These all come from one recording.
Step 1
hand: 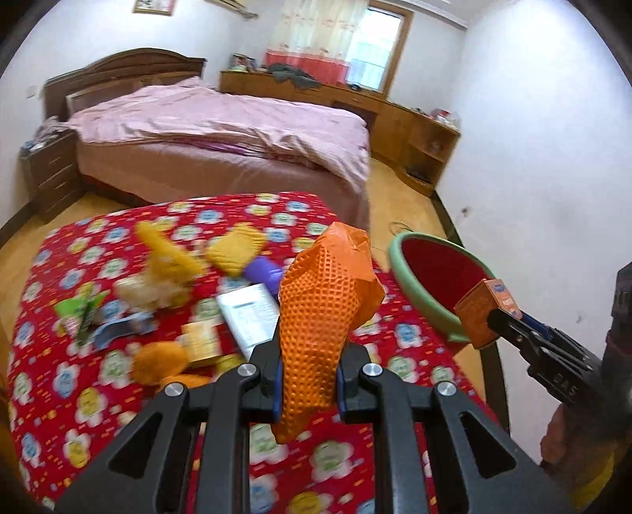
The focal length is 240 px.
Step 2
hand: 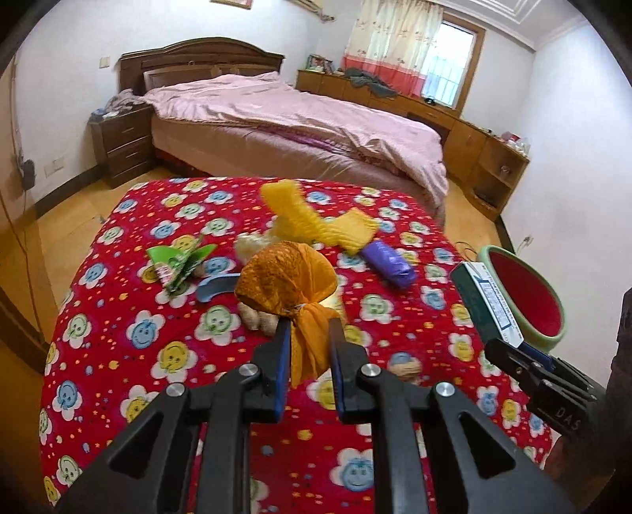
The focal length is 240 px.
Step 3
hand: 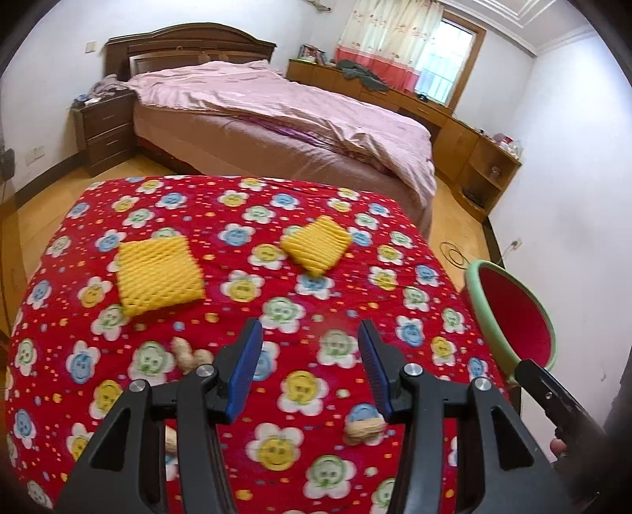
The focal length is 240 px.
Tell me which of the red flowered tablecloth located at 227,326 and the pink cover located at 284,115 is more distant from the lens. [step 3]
The pink cover

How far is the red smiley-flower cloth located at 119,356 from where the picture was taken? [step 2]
About 15.1 cm

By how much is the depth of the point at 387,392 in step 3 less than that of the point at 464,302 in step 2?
9.9 cm

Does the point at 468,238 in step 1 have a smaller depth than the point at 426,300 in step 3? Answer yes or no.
No

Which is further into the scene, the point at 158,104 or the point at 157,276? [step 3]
The point at 158,104

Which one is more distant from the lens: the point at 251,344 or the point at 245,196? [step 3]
The point at 245,196

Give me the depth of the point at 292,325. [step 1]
About 9.4 cm

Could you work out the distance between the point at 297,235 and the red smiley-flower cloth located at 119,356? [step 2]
About 21.7 cm

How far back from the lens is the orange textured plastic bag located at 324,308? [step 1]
About 9.4 cm

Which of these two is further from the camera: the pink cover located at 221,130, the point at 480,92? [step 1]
The point at 480,92

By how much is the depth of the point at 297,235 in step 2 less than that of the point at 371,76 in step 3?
216.8 cm

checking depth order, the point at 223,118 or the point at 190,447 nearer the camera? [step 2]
The point at 190,447

